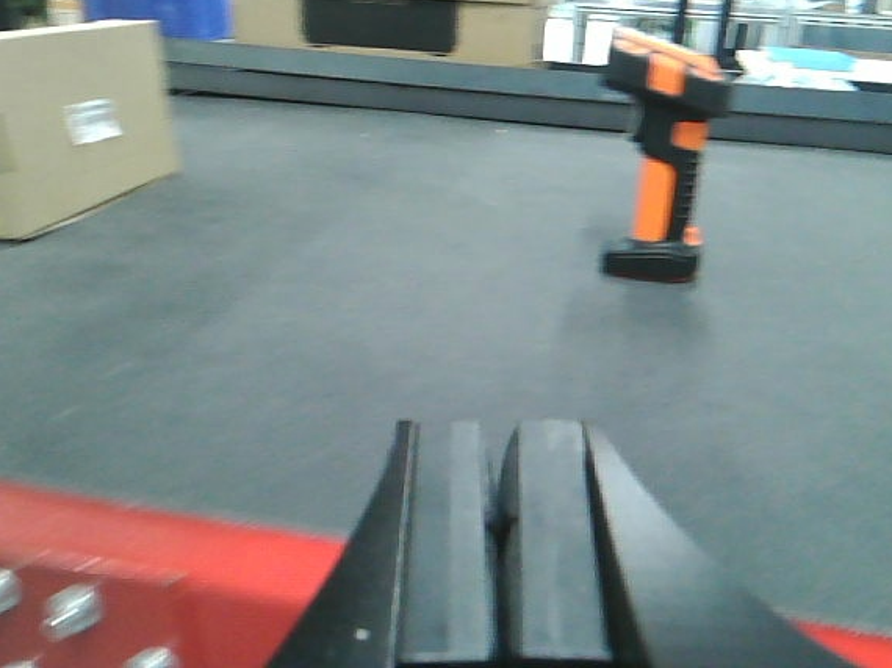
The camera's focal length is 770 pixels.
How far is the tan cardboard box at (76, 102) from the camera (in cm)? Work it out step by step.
Physical size ≈ 15.2 cm
Edge pixels: (69, 27), (88, 209)
Size in pixels = sqrt((88 - 69)^2 + (209 - 27)^2) = 183 px
Depth = focal length * physical size / size in pixels = 770 * 15.2 / 183 = 64.0 cm
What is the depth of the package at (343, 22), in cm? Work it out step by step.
Physical size ≈ 47.5 cm
Edge pixels: (235, 14), (542, 38)
Size in pixels = sqrt((542 - 235)^2 + (38 - 14)^2) = 308 px
Depth = focal length * physical size / size in pixels = 770 * 47.5 / 308 = 118.8 cm
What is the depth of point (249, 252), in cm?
61.3
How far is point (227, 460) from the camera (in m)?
0.369
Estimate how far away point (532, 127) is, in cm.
110.5
